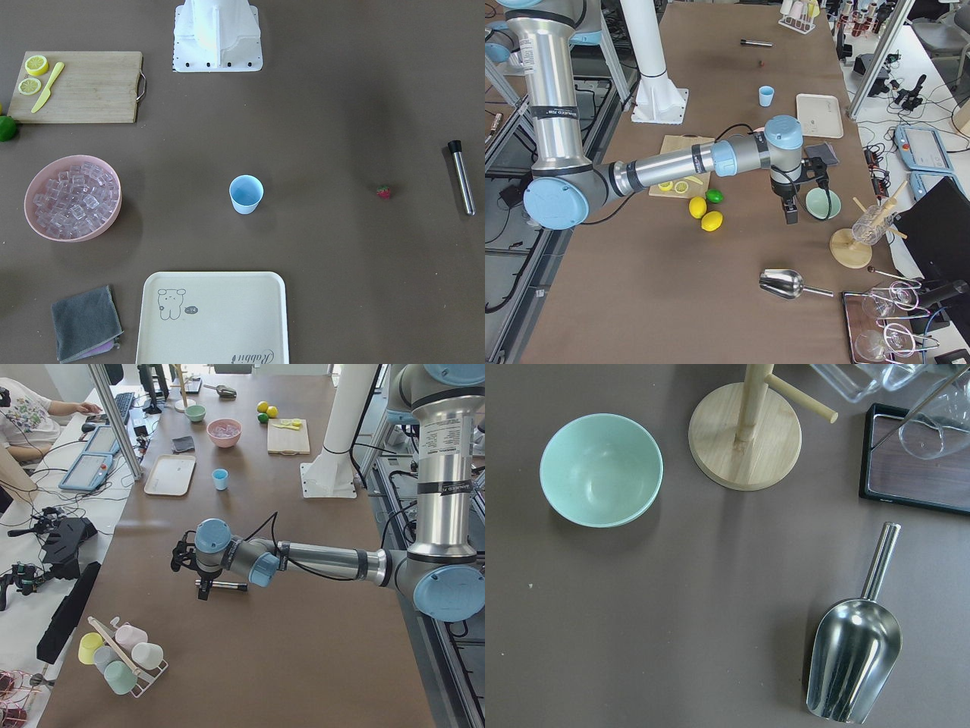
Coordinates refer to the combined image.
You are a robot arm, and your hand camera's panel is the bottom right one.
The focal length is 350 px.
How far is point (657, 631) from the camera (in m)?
0.417
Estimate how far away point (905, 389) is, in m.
0.500
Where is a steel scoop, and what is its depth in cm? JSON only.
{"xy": [856, 656], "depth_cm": 41.2}
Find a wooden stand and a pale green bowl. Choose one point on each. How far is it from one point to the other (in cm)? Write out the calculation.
Wooden stand: at (745, 436), depth ~ 44.3 cm
Pale green bowl: at (601, 469), depth ~ 43.8 cm
Gap across the image ~ 18.5 cm
Depth gap = 44.3 - 43.8 = 0.5 cm
Straight-line distance = sqrt(gap across the image**2 + depth gap**2) = sqrt(18.5**2 + 0.5**2) = 18.5 cm
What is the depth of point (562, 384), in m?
0.467
